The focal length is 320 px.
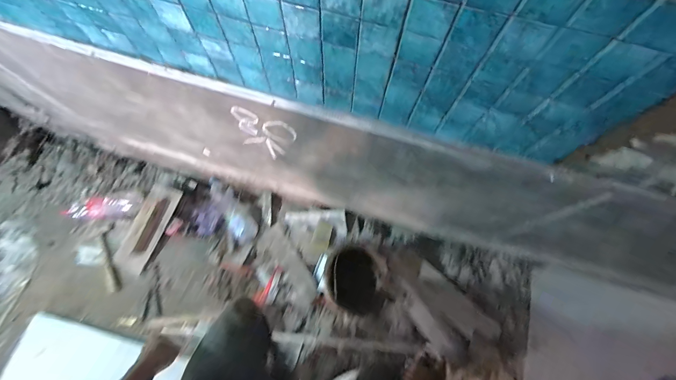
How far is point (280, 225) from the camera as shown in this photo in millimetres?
1357

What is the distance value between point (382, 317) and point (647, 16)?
3.732 ft

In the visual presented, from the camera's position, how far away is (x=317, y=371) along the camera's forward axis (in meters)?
1.199

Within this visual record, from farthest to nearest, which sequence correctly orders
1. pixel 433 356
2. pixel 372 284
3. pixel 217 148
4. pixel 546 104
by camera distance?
1. pixel 372 284
2. pixel 217 148
3. pixel 433 356
4. pixel 546 104

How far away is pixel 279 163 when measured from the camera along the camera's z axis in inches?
37.74

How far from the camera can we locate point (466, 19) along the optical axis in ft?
1.104

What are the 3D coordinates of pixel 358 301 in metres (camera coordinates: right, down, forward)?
(0.078, 0.432, 1.230)

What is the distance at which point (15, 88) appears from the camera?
1.127 metres

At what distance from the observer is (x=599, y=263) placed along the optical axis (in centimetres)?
117.0

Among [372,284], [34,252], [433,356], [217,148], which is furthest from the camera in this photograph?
[34,252]

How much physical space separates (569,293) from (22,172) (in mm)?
2470

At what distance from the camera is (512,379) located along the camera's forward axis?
116.3cm

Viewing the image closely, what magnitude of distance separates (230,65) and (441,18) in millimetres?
355

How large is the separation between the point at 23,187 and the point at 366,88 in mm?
1808

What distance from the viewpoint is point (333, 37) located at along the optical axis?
415 mm

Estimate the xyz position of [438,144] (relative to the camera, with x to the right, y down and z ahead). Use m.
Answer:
(0.186, -0.084, 0.591)

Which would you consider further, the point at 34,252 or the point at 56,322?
the point at 34,252

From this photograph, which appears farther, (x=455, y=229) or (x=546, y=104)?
(x=455, y=229)

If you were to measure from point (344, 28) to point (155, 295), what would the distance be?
4.284 ft

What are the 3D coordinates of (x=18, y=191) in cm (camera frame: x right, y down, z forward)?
(-146.9, 0.6, 146.2)

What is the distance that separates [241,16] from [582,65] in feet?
1.379

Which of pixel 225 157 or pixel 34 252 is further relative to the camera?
pixel 34 252

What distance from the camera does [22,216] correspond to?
1425mm
